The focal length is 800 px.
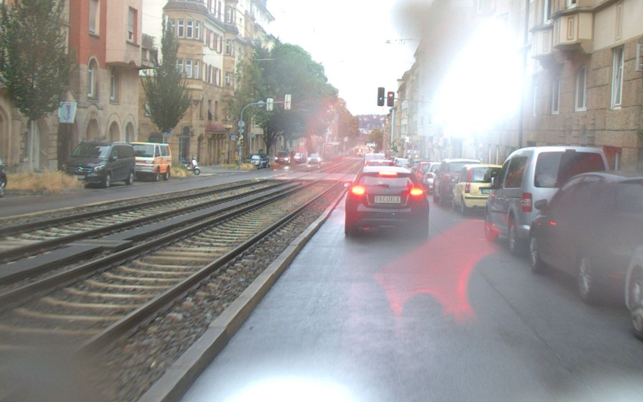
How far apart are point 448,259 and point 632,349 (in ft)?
19.7

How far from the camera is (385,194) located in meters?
15.9

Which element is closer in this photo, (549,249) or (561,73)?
(549,249)

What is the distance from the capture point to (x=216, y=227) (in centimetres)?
1788

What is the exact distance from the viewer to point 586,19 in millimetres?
25170

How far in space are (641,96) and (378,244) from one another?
9.37m

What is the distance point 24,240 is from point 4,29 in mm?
22942

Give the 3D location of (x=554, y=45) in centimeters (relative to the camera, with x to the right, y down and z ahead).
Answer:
(873, -553, 2911)

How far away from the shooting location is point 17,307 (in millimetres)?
8373

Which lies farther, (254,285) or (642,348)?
(254,285)

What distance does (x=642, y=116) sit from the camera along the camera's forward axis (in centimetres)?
2048

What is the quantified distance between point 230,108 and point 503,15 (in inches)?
1583

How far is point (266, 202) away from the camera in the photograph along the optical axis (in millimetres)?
26843

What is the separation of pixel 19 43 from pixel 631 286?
26.2 metres

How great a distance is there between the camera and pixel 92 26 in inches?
1819

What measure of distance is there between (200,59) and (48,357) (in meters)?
66.5

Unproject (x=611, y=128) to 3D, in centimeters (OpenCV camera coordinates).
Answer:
(862, -204, 2307)

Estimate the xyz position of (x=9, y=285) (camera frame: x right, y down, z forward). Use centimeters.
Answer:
(-358, 92, 960)

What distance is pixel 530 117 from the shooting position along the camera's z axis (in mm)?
35394

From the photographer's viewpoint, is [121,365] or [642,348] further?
[642,348]

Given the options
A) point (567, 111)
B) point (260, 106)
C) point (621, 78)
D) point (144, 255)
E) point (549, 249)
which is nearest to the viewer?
point (549, 249)

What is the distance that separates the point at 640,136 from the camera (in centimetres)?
2046

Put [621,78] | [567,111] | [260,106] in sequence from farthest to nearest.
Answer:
[260,106], [567,111], [621,78]
